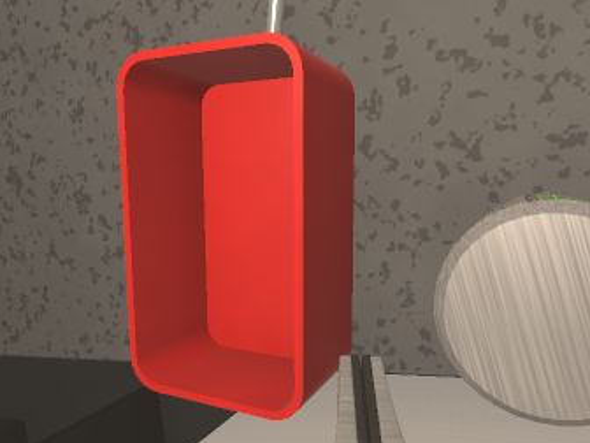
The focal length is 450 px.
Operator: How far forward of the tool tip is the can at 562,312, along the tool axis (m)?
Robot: About 0.016 m
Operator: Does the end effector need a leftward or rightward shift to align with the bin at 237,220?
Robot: Left
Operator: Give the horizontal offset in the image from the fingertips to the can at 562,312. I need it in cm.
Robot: 6.4 cm right
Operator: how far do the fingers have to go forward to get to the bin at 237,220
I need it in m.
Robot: About 0.183 m
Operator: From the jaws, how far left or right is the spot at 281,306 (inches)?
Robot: 1.5 in left
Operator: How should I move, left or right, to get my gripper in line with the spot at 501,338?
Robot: Right
